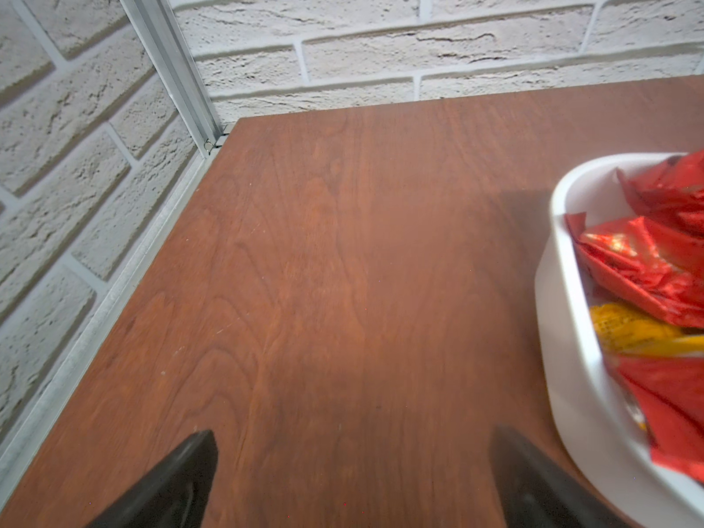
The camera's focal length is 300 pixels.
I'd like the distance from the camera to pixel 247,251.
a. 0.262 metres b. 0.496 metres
a. 0.262 metres

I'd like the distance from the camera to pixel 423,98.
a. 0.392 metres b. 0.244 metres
a. 0.392 metres

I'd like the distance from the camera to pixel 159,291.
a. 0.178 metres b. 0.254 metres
b. 0.254 metres

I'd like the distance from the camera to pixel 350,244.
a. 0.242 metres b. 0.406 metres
a. 0.242 metres

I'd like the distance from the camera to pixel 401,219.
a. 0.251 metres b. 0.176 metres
a. 0.251 metres

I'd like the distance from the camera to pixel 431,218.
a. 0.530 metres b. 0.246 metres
b. 0.246 metres

